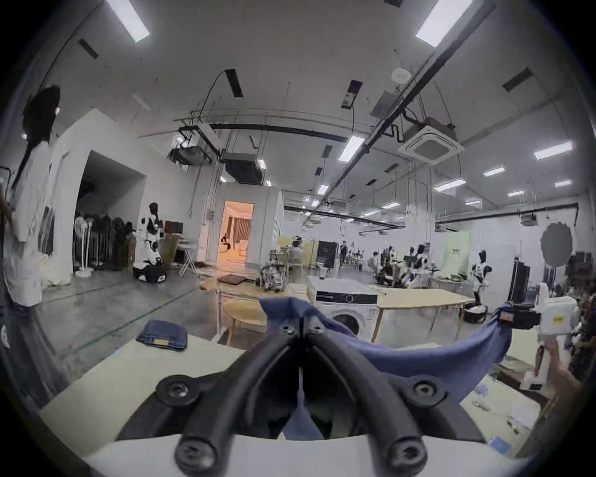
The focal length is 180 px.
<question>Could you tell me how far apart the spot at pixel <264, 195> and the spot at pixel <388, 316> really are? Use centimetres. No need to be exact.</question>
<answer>about 542 centimetres</answer>
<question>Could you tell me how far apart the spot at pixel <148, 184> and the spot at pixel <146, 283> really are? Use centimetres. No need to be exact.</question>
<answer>about 264 centimetres</answer>
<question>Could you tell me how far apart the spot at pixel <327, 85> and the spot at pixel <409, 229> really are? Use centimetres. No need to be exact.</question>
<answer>about 575 centimetres</answer>
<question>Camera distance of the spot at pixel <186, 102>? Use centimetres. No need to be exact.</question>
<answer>about 391 centimetres</answer>
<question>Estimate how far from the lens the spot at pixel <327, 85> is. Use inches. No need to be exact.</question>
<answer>about 134 inches</answer>
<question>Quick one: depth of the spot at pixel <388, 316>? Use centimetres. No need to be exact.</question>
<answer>about 307 centimetres</answer>
